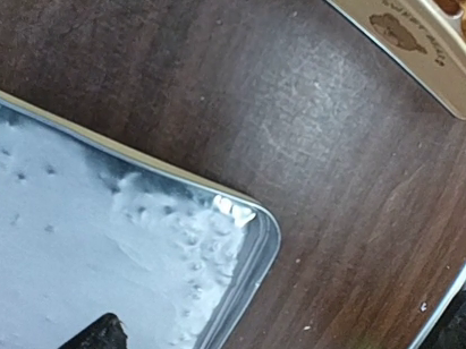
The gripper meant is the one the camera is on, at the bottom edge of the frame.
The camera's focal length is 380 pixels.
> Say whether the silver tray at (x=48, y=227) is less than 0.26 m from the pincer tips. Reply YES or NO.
YES
